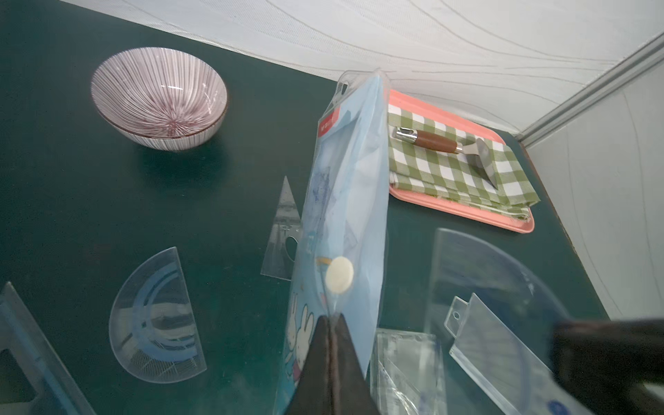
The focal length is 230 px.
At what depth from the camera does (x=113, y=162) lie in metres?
0.238

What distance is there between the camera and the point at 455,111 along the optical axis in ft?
1.670

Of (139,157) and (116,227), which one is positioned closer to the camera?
(116,227)

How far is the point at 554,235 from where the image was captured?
17.19 inches

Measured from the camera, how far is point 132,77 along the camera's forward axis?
239mm

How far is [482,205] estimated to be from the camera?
1.286 ft

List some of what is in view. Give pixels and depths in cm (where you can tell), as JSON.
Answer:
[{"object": "ruler set pouch", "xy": [345, 186]}, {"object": "bench", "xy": [107, 201], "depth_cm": 22.2}]

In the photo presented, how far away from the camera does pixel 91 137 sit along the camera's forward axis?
241 mm

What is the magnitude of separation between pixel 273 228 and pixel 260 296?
0.069 meters

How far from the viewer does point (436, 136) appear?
1.289ft

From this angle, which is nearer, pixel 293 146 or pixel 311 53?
pixel 293 146

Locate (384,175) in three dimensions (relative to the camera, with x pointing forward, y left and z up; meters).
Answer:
(0.093, -0.023, 0.009)

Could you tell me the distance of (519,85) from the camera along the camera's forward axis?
1.527 feet

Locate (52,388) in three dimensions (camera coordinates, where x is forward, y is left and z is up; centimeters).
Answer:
(16.3, 19.4, -12.4)

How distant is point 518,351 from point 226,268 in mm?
377

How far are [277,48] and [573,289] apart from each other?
0.615 m

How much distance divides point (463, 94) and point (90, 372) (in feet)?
2.091

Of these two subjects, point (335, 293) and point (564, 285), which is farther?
point (564, 285)
